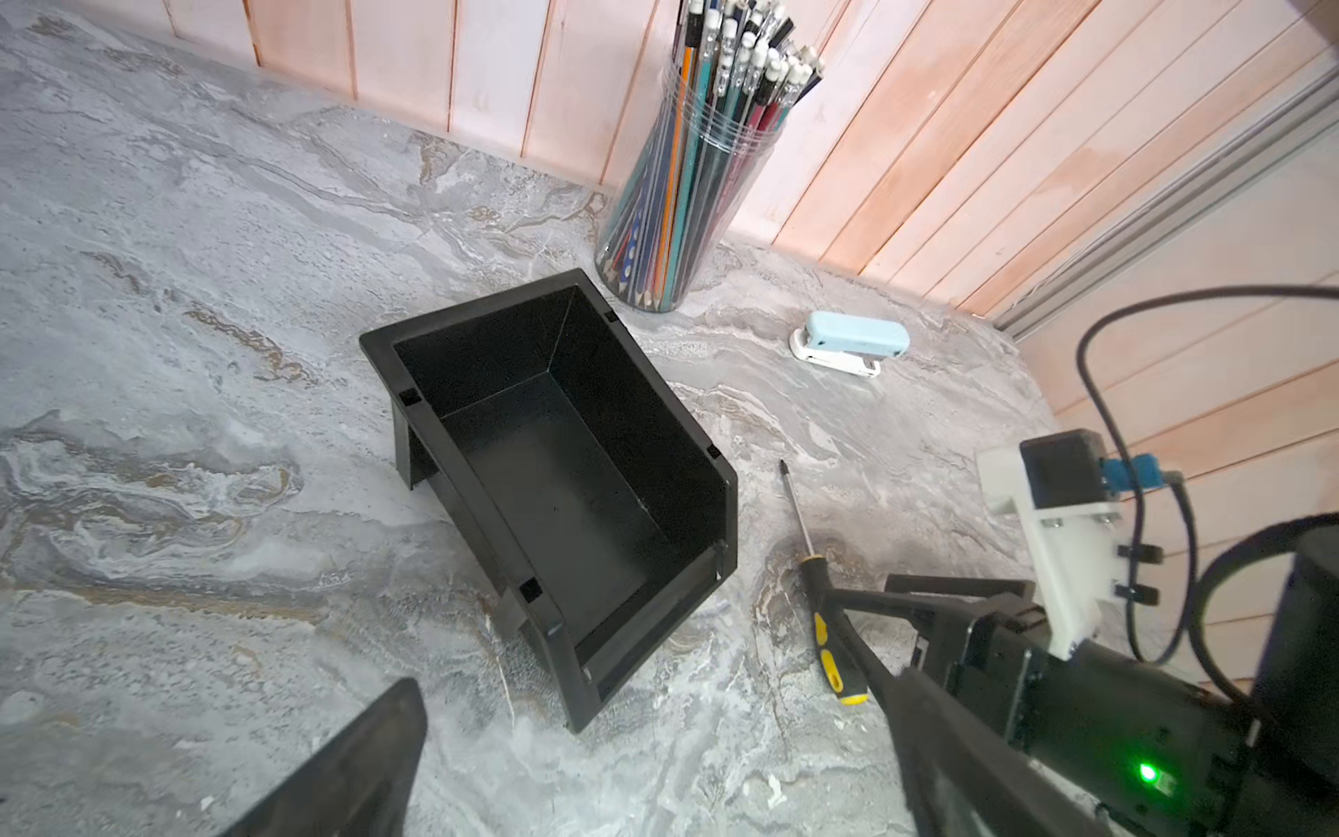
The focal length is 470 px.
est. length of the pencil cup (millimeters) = 150
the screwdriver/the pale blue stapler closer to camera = screwdriver
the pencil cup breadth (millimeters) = 76
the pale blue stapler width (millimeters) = 52
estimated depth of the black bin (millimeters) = 296
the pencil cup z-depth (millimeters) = 290
